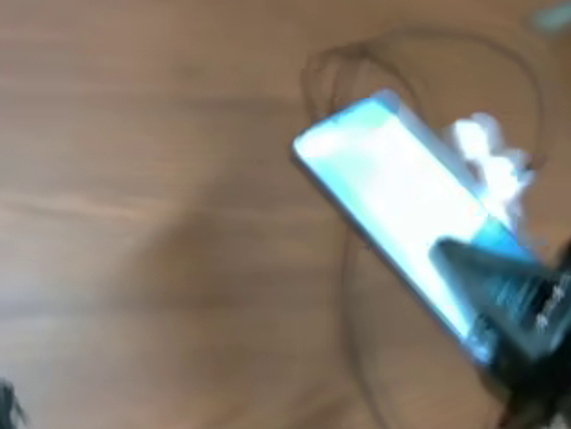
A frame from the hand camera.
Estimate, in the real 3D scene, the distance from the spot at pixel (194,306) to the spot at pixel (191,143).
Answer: about 13.2 cm
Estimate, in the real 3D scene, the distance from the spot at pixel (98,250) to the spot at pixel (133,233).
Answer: about 2.9 cm
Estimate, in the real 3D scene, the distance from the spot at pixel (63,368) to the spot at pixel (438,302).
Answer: about 23.6 cm
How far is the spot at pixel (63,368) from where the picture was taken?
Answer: about 38.1 cm
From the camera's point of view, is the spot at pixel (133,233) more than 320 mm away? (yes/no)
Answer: yes
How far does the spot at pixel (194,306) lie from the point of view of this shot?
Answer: about 44.8 cm
